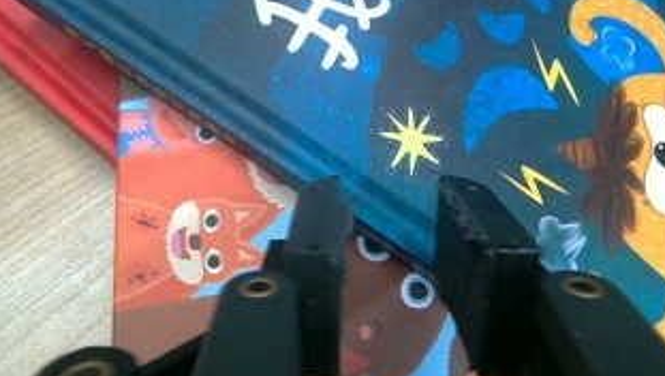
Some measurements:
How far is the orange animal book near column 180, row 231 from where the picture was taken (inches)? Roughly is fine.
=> 4 in
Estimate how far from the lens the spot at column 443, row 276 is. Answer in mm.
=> 90 mm
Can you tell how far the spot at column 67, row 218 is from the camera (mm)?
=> 122 mm
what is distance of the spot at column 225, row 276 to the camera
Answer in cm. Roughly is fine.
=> 11 cm
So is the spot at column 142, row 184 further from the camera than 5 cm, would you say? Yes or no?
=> yes
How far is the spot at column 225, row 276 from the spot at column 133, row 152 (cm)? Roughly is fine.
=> 4 cm
